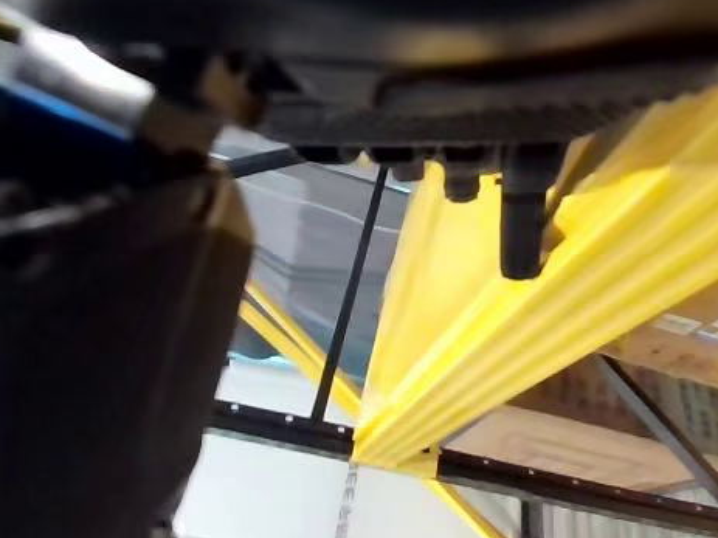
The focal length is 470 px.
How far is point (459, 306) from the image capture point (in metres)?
0.24

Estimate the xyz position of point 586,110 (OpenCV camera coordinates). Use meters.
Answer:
(0.031, -0.021, 0.060)

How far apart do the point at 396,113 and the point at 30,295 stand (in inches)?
1.81

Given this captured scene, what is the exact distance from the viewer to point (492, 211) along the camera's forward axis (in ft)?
0.81

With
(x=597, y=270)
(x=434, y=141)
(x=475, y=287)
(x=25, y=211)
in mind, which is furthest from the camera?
(x=475, y=287)

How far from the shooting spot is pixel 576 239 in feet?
0.44

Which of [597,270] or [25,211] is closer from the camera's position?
[25,211]

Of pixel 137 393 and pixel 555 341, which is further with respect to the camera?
pixel 555 341

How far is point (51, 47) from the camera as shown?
5.3 centimetres

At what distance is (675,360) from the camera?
0.52 metres

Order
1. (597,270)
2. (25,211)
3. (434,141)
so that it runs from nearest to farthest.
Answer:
1. (25,211)
2. (434,141)
3. (597,270)

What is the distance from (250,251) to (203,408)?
2.5 centimetres

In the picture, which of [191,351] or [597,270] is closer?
[191,351]

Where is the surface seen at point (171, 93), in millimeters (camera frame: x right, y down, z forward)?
(-22, -21, 55)

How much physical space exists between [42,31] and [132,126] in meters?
0.01

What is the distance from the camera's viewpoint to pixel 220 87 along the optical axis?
0.06 metres

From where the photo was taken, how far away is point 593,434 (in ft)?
2.17

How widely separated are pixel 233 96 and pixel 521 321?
0.14 metres

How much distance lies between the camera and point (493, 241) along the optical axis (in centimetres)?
22.7

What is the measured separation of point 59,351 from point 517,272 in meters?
0.12

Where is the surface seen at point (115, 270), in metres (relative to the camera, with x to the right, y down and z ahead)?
(-0.026, 0.000, 0.053)

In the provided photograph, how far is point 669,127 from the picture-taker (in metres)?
0.10

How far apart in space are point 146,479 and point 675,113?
0.13m
